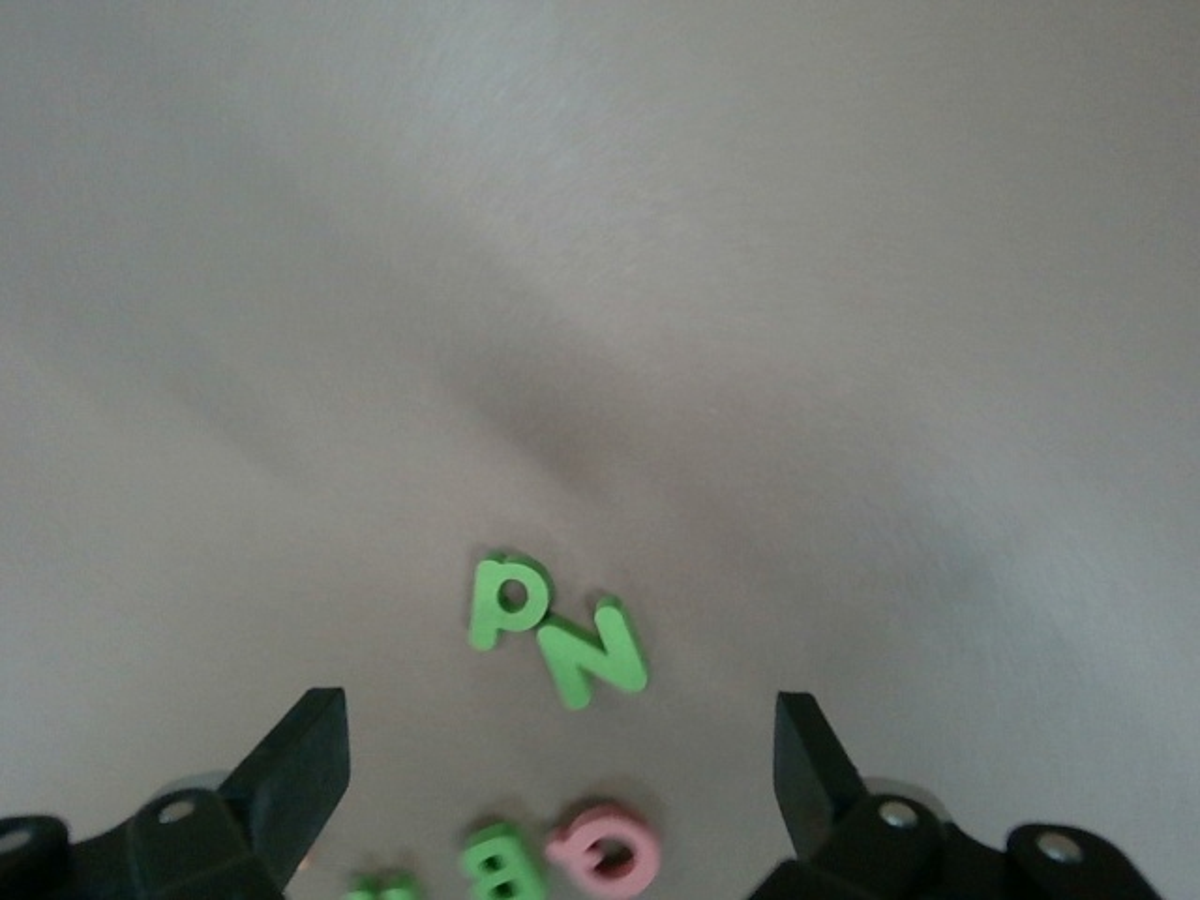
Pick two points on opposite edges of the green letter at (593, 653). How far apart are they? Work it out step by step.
True span ≈ 3.1 cm
Opposite edges: (551, 668), (636, 639)
Apparent span = √((636 − 551)² + (668 − 639)²) = 90 px
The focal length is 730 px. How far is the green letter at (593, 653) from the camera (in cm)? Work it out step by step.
Depth = focal length × true span / apparent span = 730 × 3.1 / 90 = 25.1 cm
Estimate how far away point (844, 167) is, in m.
0.209
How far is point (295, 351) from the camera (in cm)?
23.2
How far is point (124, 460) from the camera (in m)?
0.245
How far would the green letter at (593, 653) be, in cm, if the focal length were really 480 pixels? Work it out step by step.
Depth = focal length × true span / apparent span = 480 × 3.1 / 90 = 16.5 cm
